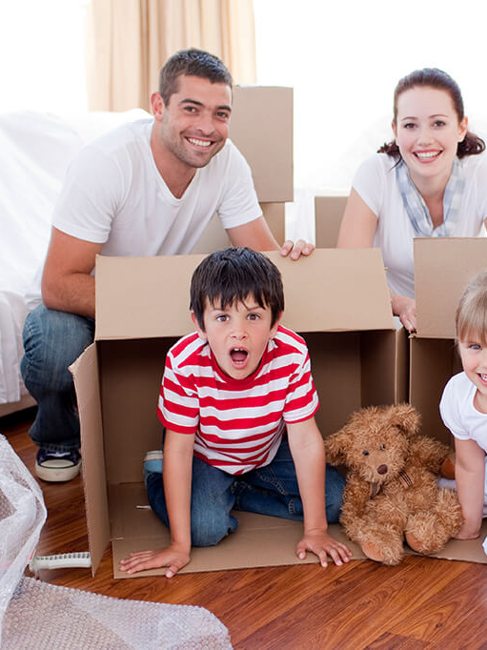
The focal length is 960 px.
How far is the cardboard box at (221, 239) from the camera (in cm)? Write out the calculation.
Edges: (194, 248), (285, 235)
Physical size ~ 19.0 cm
Size in the image = sqrt((285 - 194)**2 + (248 - 235)**2) = 92 px
Depth = focal length * physical size / size in the image = 960 * 19.0 / 92 = 198.3 cm
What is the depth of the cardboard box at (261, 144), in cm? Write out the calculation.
Edges: (261, 85), (260, 203)
Physical size ~ 25.5 cm
Size in the image = sqrt((261 - 260)**2 + (203 - 85)**2) = 118 px
Depth = focal length * physical size / size in the image = 960 * 25.5 / 118 = 207.5 cm
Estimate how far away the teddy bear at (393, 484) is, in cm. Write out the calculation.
Edges: (365, 407), (397, 564)
Physical size ~ 24.5 cm
Size in the image = sqrt((397 - 365)**2 + (564 - 407)**2) = 160 px
Depth = focal length * physical size / size in the image = 960 * 24.5 / 160 = 147.0 cm
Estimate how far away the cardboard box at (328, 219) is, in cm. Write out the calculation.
Edges: (330, 196), (330, 247)
Physical size ~ 11.3 cm
Size in the image = 247 - 196 = 51 px
Depth = focal length * physical size / size in the image = 960 * 11.3 / 51 = 212.7 cm
